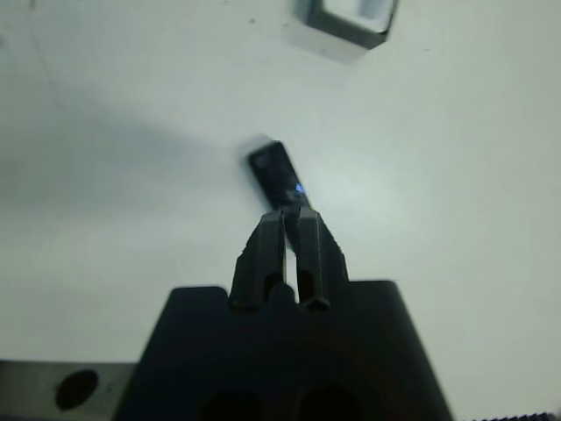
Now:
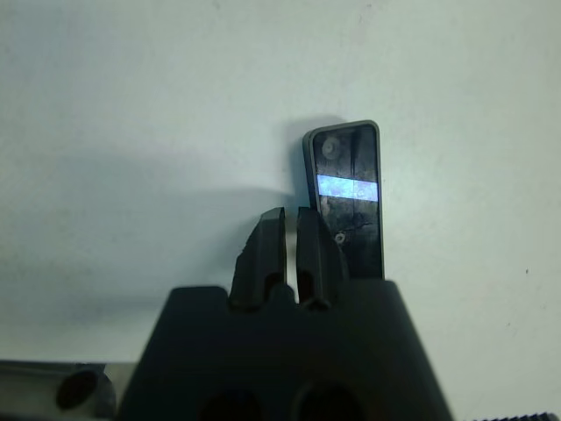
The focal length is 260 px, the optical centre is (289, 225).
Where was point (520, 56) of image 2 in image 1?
[435, 104]
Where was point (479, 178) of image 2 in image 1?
[405, 175]
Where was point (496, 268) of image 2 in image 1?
[415, 235]
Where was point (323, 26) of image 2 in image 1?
[322, 78]
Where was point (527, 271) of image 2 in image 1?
[436, 240]
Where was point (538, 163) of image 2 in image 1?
[444, 170]
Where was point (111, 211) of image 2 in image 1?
[189, 168]
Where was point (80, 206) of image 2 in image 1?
[171, 163]
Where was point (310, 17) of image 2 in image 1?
[315, 73]
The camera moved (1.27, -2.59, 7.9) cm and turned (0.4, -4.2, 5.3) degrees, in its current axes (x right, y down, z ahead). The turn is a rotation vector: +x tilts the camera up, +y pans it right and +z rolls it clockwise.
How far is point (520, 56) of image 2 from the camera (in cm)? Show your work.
In image 1: (435, 104)
Lens distortion: too large to triangulate
Estimated depth ≈ 11.5 cm
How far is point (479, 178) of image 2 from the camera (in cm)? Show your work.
In image 1: (405, 175)
Lens distortion: small
With the camera's turn undone = (405, 175) rotated by (-0.4, 4.2, -5.3) degrees = (423, 163)
Parallax in x = 423 - 479 = -56 px
Pixels from centre = 423 - 289 = 134 px
Depth = (focal length * move right - pixels from centre * move ahead) / parallax = (260 * 1.27 - 134 * 7.9) / (-56) = (330.2 - 1058.6) / (-56) = -728.4 / (-56) = 13.0 cm
